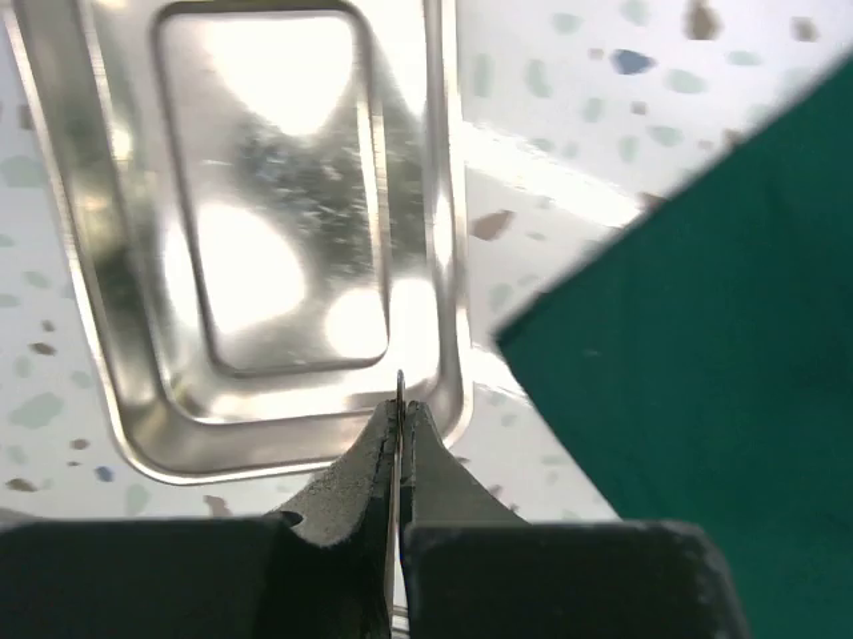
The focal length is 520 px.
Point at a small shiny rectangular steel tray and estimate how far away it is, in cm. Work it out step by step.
Pixel: (256, 176)
Opposite edges: (65, 243), (464, 223)
Span in the image = √((464 - 65)² + (243 - 223)²) = 400 px
True span ≈ 18.3 cm
Distance = focal length · true span / span in the image = 520 · 18.3 / 400 = 23.8 cm
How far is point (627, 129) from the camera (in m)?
0.269
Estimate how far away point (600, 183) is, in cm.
27.4
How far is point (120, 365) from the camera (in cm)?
25.0
